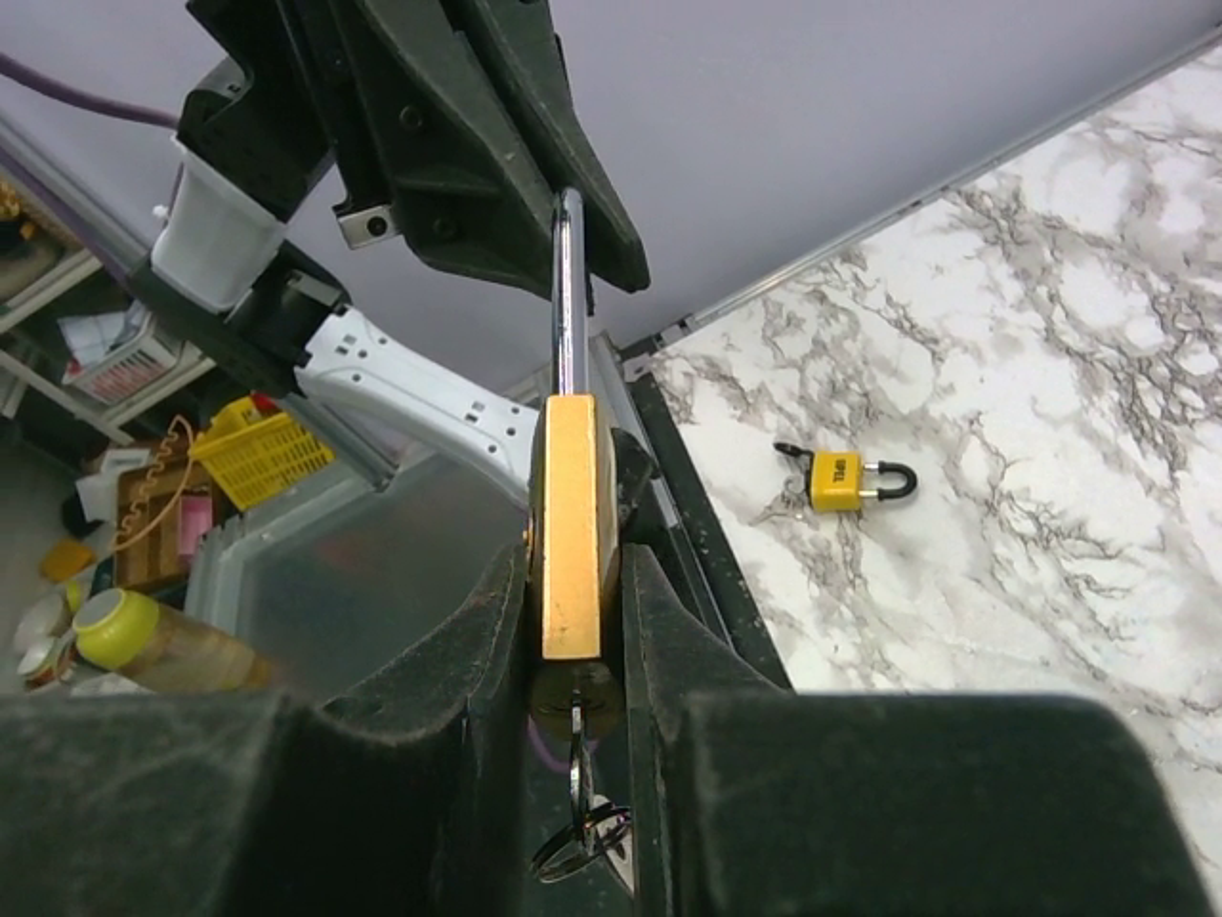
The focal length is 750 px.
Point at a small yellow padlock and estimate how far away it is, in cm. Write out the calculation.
Position in the image: (837, 488)
Opposite edges: (839, 510), (847, 453)
Size in pixels = √((847 - 839)² + (510 - 453)²) = 58 px
Actual size ≈ 4.4 cm
Depth = focal length × actual size / size in pixels = 750 × 4.4 / 58 = 56.9 cm
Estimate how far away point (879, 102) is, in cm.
71.0
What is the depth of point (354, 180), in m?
0.218
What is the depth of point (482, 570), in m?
0.711
